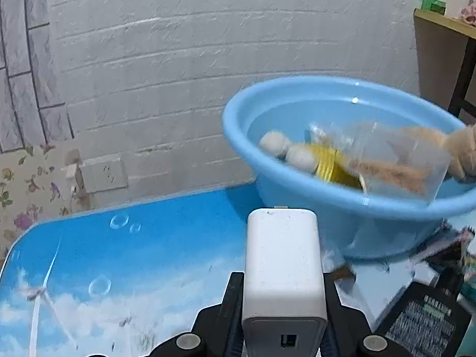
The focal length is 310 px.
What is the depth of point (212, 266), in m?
0.25
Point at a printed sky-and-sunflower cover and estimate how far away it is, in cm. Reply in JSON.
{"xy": [83, 263], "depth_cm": 23.9}
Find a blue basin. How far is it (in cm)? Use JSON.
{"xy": [277, 104], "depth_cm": 33.8}
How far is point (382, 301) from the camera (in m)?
0.23
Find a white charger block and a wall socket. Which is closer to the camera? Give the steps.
White charger block: at (283, 268), depth ≈ 9.7 cm
Wall socket: at (109, 173), depth ≈ 70.6 cm
Comparison: 9.7 < 70.6
Answer: white charger block
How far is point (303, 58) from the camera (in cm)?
69.5
